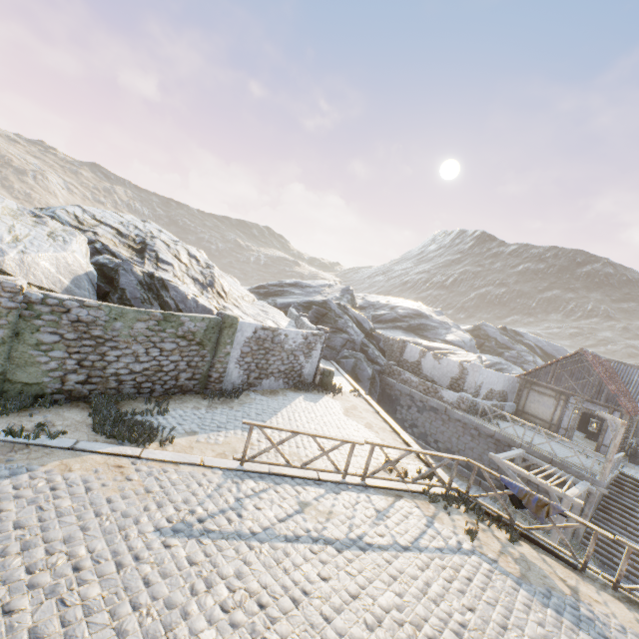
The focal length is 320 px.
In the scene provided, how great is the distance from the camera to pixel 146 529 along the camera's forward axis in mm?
5758

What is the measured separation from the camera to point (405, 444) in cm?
1284

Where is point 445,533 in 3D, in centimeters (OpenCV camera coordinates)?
(315, 534, 797)

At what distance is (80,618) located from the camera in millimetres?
4176

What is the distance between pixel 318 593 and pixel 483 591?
11.8ft

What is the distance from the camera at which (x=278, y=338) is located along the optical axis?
572 inches

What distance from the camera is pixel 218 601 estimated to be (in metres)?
4.86

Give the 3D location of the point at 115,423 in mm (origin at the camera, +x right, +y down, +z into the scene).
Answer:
(-5462, 2791, 8547)

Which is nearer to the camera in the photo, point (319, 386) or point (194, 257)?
point (319, 386)

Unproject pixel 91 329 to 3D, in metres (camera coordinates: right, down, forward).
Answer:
(-6.56, 0.30, 9.19)

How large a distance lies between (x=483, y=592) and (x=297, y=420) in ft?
24.1

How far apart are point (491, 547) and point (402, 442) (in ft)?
16.9

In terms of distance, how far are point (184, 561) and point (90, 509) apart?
207 cm

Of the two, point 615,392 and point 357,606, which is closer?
point 357,606

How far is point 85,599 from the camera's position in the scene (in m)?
4.41

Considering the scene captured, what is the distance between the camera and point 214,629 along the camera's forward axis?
4.48m

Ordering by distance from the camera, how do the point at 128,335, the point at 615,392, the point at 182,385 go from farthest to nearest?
the point at 615,392, the point at 182,385, the point at 128,335

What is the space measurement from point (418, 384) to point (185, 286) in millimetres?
16993

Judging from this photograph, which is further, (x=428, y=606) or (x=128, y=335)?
(x=128, y=335)

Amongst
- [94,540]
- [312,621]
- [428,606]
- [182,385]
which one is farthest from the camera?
[182,385]

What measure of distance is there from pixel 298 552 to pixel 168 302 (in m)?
10.4

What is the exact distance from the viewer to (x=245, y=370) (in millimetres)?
13609

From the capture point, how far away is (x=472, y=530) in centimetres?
814
